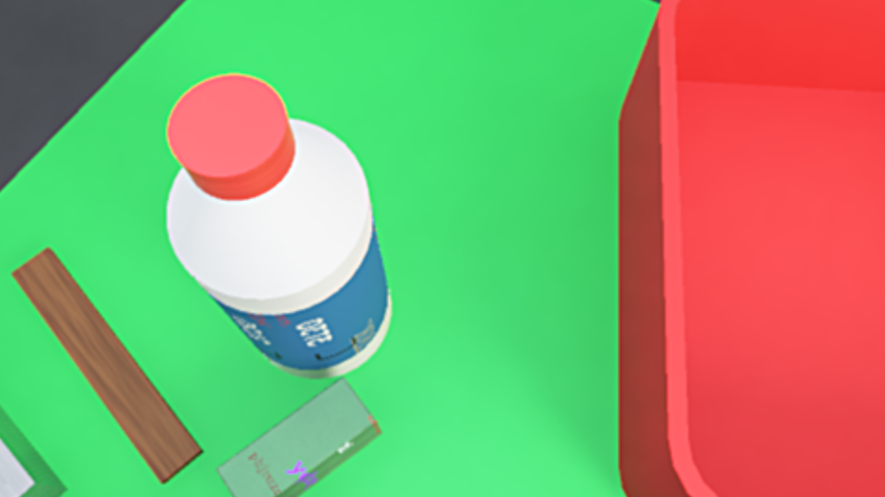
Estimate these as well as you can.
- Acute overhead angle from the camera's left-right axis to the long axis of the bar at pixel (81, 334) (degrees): 48°
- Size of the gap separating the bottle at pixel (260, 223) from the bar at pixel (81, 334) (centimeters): 4.2 cm
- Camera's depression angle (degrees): 66°
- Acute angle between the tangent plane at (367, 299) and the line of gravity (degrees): 0°
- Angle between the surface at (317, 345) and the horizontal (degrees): 90°
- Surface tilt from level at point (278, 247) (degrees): 57°
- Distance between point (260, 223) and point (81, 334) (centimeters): 15.6 cm
